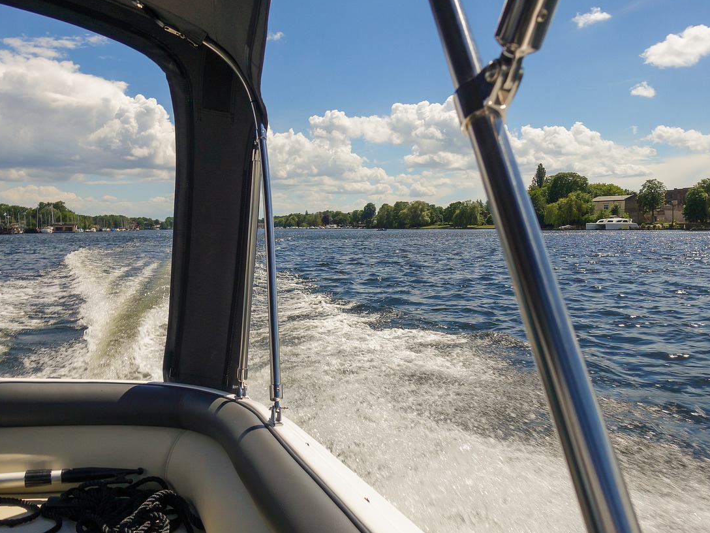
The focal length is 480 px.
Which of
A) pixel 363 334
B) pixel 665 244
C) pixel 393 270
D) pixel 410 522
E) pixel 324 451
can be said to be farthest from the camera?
pixel 665 244

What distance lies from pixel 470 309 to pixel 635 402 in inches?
126

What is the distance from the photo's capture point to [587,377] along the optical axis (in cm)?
38

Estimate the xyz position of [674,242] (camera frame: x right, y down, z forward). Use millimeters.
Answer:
(18466, -1410, 28698)

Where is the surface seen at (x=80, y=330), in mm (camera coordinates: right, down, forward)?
(-3286, 762, 5636)

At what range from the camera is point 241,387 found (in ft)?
5.98

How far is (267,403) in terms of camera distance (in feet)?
10.9

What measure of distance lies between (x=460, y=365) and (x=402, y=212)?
43272 millimetres

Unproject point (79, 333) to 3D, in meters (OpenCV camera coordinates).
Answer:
(-3.24, 0.78, 5.52)

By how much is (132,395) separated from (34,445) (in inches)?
13.9

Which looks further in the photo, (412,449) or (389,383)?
(389,383)

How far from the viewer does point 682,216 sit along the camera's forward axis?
45.0 metres

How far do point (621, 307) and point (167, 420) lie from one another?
26.3ft

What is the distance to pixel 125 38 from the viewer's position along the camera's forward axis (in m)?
1.68

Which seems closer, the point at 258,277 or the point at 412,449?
the point at 412,449

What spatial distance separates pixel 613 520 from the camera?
14.8 inches

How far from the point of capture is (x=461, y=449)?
282cm

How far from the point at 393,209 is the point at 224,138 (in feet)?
154

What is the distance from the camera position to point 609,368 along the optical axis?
4.80 meters

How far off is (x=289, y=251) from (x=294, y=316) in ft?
39.0

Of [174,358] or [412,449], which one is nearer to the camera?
[174,358]

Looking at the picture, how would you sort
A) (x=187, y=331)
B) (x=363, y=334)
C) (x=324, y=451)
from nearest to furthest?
(x=324, y=451) < (x=187, y=331) < (x=363, y=334)

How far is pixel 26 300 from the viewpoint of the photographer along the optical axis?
681 centimetres
